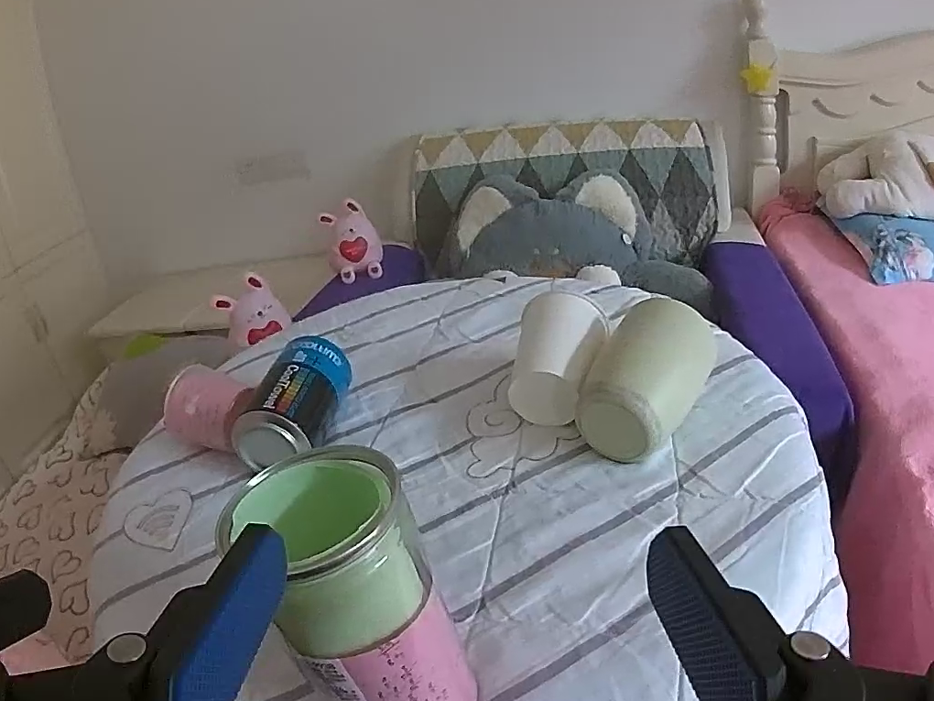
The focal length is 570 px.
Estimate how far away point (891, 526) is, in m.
0.49
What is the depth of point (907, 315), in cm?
69.7
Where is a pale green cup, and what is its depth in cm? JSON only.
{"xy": [644, 388], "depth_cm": 33.1}
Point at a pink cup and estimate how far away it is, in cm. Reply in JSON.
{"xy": [200, 406], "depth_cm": 41.2}
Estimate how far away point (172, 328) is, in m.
1.39
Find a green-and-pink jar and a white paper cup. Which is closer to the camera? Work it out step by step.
Green-and-pink jar: pixel (346, 585), depth ≈ 16.3 cm
White paper cup: pixel (552, 355), depth ≈ 38.4 cm
Depths: 16.3 < 38.4
Closer: green-and-pink jar
